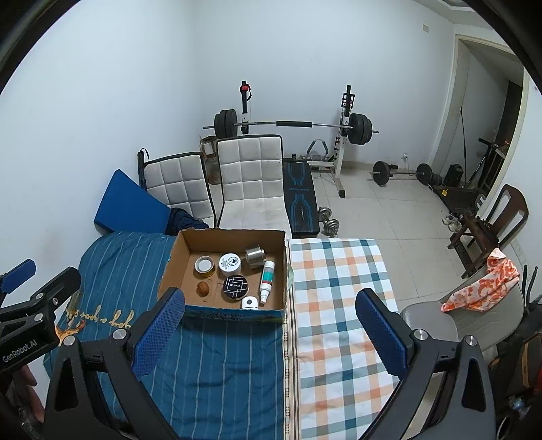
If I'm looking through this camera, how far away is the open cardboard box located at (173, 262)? 569 mm
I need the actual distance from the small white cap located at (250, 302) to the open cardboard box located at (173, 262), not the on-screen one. 255 mm
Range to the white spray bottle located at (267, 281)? 583 mm
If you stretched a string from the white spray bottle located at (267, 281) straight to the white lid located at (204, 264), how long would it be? 208 mm
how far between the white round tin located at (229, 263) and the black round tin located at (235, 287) 82 mm
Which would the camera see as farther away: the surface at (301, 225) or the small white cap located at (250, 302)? The surface at (301, 225)
